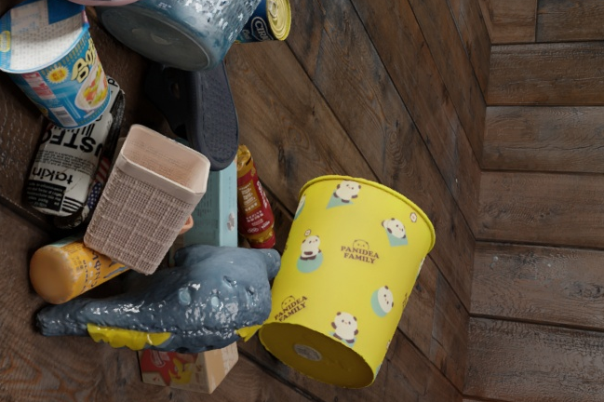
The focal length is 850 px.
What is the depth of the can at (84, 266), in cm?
88.7
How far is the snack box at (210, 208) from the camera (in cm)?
108.1
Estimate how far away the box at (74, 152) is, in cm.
88.3
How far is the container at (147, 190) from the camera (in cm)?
85.3
